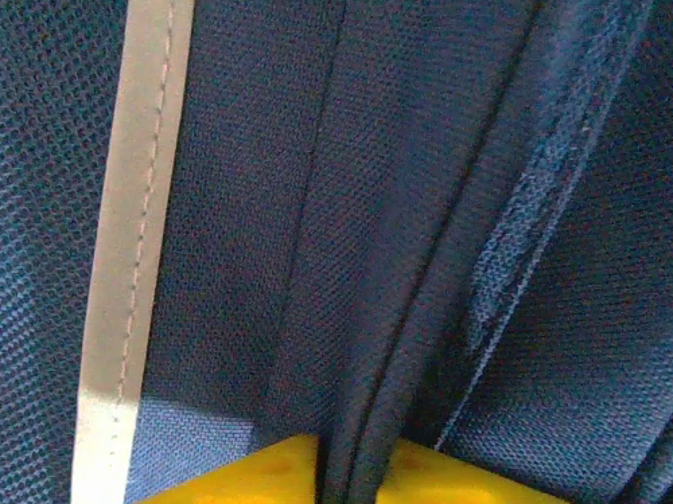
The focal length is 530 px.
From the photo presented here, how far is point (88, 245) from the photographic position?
9.0 cm

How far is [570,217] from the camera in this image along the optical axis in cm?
7.3

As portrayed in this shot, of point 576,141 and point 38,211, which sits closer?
point 576,141

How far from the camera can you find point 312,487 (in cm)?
7.1

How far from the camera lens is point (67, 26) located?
8.0 cm

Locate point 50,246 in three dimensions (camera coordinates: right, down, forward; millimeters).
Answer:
(-49, -1, 90)

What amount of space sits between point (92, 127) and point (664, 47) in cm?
8.3

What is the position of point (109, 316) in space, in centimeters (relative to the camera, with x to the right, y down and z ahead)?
(-4.0, 1.1, 9.3)

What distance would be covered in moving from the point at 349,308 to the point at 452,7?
1.73 inches

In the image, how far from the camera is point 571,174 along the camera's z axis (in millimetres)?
67

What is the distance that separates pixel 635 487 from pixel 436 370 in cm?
3.4

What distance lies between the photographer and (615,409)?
0.074 m

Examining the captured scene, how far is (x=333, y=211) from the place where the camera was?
3.13 inches

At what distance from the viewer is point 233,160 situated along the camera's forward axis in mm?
83

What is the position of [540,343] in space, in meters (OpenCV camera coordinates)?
(0.030, 0.013, 0.077)

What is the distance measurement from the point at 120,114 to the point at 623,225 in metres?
0.077

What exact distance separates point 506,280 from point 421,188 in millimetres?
18

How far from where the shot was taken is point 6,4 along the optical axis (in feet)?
0.262

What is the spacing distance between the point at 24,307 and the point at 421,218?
73mm
